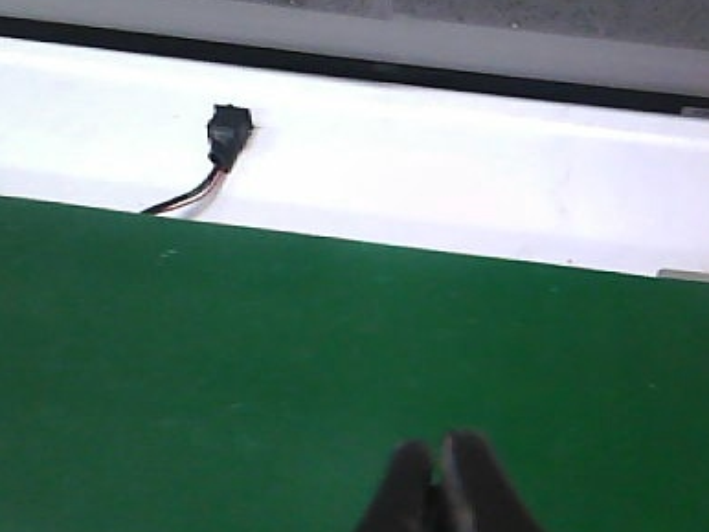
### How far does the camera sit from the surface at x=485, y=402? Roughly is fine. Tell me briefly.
Around 335 millimeters.

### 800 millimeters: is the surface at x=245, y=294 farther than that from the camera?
no

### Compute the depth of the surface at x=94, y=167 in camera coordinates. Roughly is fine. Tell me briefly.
About 515 millimeters.

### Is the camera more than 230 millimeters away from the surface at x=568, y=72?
yes

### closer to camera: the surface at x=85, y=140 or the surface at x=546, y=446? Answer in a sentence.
It's the surface at x=546, y=446.

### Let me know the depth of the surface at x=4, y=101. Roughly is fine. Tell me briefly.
Depth: 552 millimeters.

